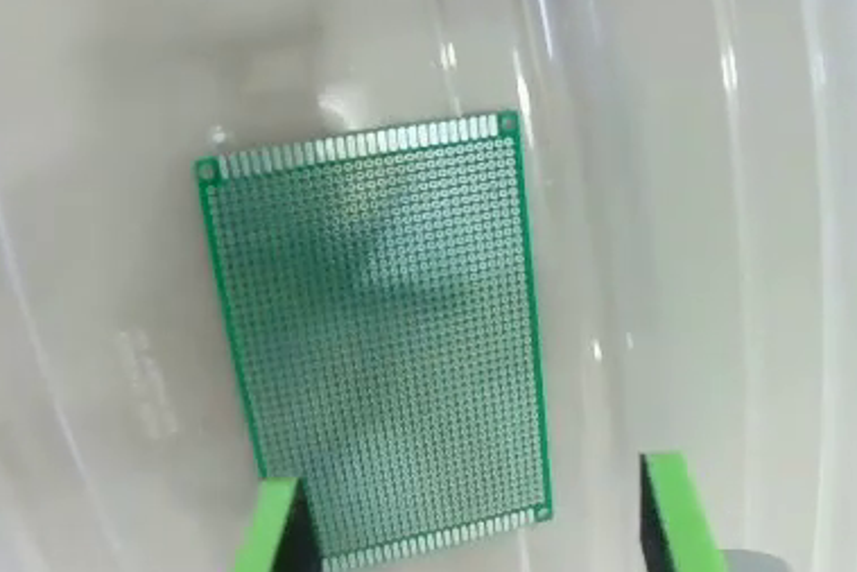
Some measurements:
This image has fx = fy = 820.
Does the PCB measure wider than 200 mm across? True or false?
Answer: False.
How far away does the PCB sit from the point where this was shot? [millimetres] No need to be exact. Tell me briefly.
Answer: The camera sees the PCB at a depth of 212 mm.
